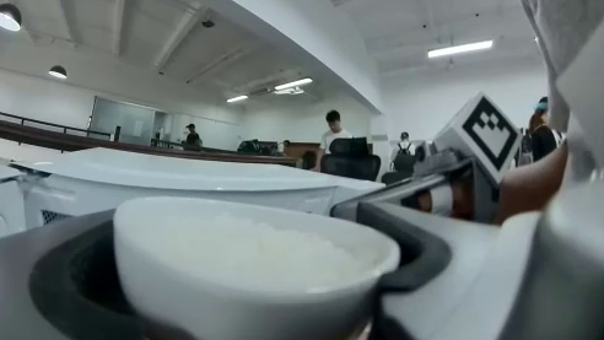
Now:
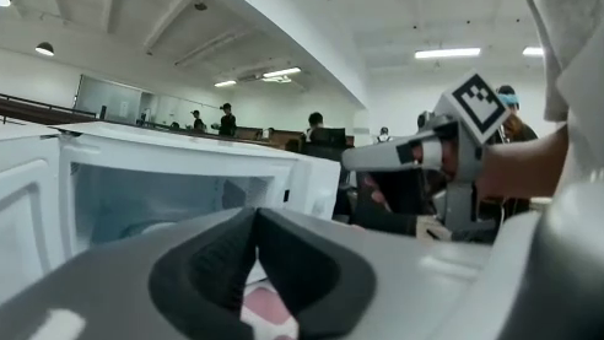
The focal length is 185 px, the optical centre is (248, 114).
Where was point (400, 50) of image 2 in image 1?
[412, 51]
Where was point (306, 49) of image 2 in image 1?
[317, 58]
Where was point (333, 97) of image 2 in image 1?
[347, 105]
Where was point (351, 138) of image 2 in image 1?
[371, 146]
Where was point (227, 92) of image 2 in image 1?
[240, 107]
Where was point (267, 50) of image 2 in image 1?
[277, 63]
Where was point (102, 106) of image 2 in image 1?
[116, 126]
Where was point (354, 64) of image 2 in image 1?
[366, 69]
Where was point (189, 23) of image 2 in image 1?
[198, 41]
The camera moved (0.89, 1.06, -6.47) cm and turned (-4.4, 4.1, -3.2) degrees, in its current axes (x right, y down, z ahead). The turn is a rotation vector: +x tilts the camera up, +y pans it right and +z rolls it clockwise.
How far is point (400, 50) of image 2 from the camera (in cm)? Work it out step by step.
Match in image 1: (412, 51)
Lens distortion: too large to triangulate
Depth by eye ≈ 339.8 cm
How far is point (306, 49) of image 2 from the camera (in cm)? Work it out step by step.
Match in image 1: (317, 58)
Lens distortion: small
Corrected for the turn = (317, 58) rotated by (4.4, -4.1, 3.2) degrees = (307, 47)
Shift in y = 47 - 49 = -2 px, too small to triangulate
Depth by eye ≈ 212.5 cm
